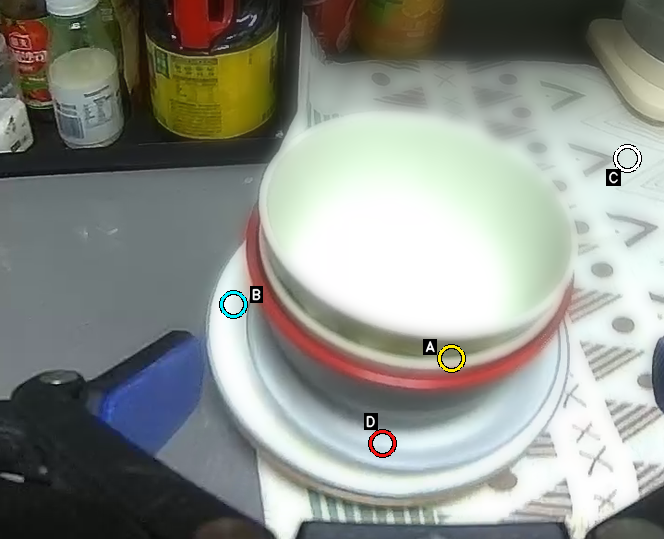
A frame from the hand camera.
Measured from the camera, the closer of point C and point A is point A.
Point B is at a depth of 0.389 m.
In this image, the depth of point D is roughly 0.338 m.
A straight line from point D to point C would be 0.364 m long.
